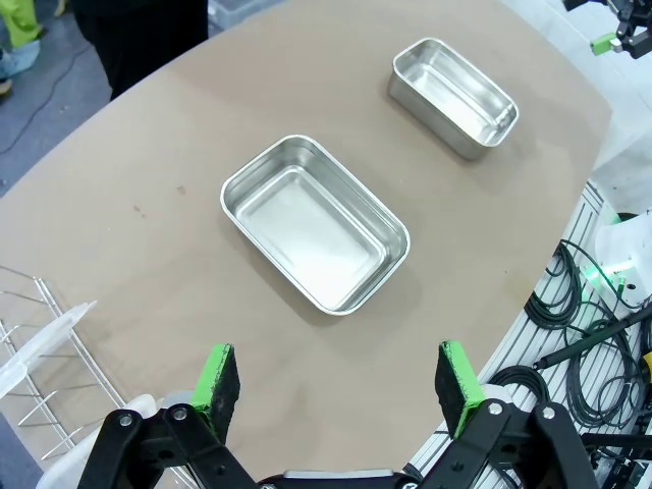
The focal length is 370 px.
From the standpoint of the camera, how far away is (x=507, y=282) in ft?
1.47

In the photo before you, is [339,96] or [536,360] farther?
[536,360]

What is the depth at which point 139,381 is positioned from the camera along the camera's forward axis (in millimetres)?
340

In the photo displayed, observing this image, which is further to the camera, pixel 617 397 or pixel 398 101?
pixel 617 397

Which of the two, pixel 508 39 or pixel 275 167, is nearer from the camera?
pixel 275 167

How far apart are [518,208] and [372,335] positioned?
0.944 feet

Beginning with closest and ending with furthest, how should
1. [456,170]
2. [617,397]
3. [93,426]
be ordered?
1. [93,426]
2. [456,170]
3. [617,397]

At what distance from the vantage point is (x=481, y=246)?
0.45 m

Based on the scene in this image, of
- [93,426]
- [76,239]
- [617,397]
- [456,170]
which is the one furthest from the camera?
[617,397]

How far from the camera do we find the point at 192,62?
46.1 cm

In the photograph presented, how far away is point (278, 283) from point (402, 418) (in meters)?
0.20

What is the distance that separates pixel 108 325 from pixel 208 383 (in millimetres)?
318

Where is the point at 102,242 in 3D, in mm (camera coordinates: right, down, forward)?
(-259, -5, 373)

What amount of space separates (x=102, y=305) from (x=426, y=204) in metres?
0.41

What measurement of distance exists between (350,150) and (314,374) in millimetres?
275

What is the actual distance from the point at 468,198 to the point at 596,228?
48.0 centimetres

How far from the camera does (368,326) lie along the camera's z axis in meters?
0.40

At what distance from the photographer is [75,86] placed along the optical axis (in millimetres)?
1316

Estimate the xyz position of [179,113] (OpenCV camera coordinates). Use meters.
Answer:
(-0.191, -0.175, 0.434)

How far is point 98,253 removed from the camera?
1.210ft

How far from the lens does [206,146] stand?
16.80 inches

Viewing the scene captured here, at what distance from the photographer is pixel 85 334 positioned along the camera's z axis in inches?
13.44

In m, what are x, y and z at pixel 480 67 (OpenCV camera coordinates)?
(0.274, -0.319, 0.561)
